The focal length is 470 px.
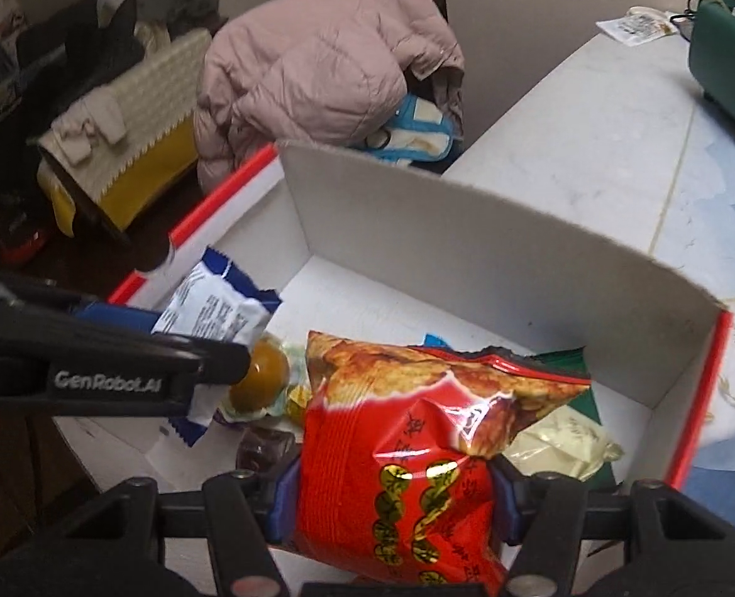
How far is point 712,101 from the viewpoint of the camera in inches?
17.15

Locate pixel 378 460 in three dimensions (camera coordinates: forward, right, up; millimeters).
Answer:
(103, 2, -37)

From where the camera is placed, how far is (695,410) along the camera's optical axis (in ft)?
0.459

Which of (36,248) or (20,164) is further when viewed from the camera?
(36,248)

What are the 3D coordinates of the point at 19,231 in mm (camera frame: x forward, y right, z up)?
(1820, -1713, 376)

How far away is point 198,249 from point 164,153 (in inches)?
57.95

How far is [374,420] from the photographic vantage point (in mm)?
107

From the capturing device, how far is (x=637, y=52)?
0.527m

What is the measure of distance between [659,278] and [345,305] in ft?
0.684

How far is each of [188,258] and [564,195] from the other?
0.962 ft

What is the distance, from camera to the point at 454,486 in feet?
0.326

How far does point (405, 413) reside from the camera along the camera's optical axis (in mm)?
106

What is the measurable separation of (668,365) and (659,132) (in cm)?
32.5

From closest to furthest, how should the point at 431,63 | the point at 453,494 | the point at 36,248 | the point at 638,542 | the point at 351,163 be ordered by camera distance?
the point at 638,542, the point at 453,494, the point at 351,163, the point at 431,63, the point at 36,248

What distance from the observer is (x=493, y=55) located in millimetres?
1062

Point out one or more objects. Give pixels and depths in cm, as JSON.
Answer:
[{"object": "red chip bag", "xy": [405, 452], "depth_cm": 10.2}]

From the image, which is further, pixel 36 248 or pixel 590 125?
pixel 36 248

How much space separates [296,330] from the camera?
32.3 cm
